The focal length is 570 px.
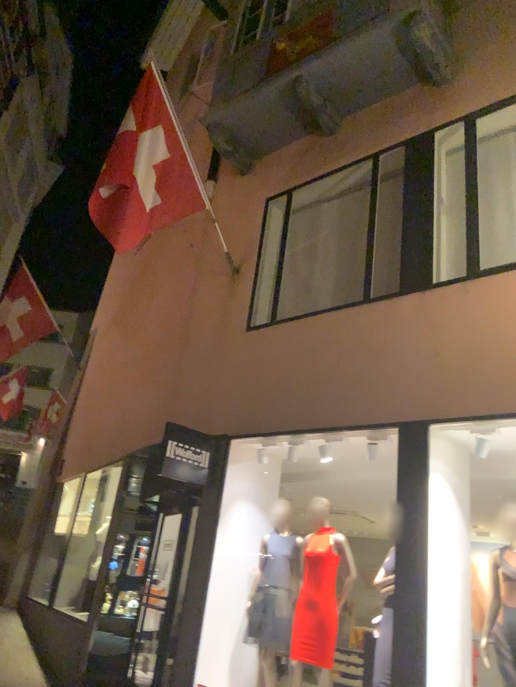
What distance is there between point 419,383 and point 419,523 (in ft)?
3.23

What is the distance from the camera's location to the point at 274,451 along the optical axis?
16.3 feet

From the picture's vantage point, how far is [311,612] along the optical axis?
434 cm

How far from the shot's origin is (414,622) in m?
3.58

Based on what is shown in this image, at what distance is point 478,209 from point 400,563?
271 centimetres

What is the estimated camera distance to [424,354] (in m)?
4.27

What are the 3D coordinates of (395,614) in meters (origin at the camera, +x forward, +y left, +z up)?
(3.66, -0.88, -1.78)

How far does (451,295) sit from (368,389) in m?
0.96

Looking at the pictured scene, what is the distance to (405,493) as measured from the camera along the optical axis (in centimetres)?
397

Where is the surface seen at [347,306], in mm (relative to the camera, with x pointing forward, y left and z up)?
(4992, -783, 266)

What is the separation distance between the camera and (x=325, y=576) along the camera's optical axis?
4.35m

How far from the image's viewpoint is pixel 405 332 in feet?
14.6

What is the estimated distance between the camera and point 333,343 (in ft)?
15.9

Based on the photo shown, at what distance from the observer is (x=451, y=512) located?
4043mm

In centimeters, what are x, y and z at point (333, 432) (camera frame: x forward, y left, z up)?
(457, -61, -77)
